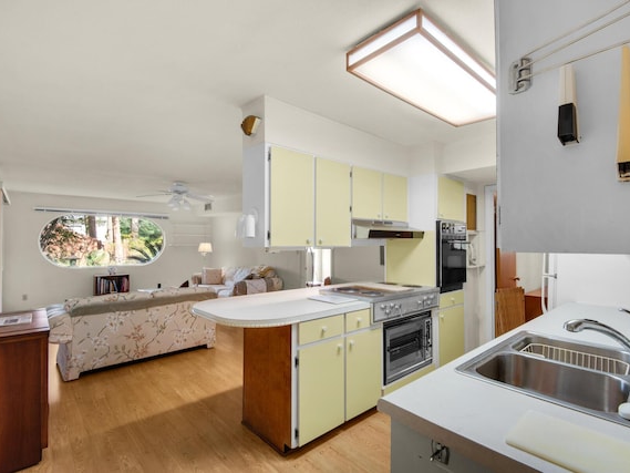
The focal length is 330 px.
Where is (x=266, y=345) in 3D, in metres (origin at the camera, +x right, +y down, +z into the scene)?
(-0.34, 0.76, 2.30)

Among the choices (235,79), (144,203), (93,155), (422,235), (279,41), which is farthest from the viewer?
(144,203)

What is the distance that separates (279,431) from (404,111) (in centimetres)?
248

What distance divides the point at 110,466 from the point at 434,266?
2.96 metres

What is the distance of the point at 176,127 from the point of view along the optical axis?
2987 millimetres

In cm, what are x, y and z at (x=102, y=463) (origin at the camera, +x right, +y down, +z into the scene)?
(-134, 143, 210)

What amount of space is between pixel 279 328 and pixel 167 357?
264 cm

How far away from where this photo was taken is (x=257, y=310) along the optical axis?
2.19m

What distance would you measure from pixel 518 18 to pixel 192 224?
28.8 feet

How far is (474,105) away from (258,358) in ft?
7.50

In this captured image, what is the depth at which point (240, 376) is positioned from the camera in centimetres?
347

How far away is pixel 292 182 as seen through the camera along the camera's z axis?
245cm

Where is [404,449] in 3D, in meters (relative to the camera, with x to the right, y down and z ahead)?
(0.28, 0.66, 1.01)

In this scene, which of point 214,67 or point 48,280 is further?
point 48,280

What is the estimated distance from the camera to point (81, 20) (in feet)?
5.08

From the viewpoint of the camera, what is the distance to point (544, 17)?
0.70m

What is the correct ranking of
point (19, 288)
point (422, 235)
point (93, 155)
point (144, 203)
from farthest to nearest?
point (144, 203) > point (19, 288) > point (93, 155) > point (422, 235)

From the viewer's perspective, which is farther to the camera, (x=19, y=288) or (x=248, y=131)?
(x=19, y=288)

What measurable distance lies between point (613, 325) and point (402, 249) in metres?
1.93

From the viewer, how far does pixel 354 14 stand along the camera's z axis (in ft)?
4.80

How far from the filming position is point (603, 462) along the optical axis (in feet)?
2.33

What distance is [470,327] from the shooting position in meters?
3.74

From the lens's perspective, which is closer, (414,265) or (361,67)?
(361,67)
